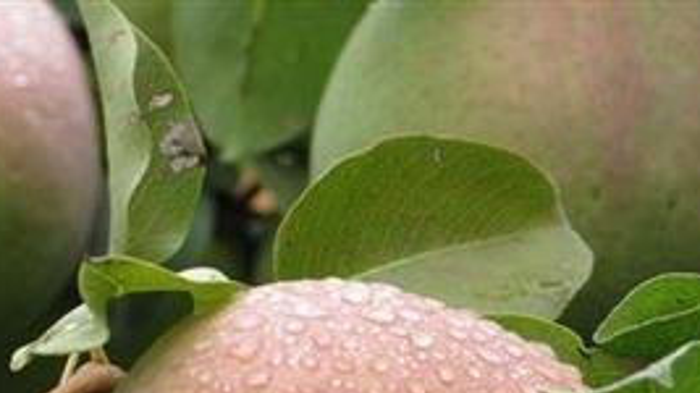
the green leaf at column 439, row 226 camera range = 60.0 centimeters
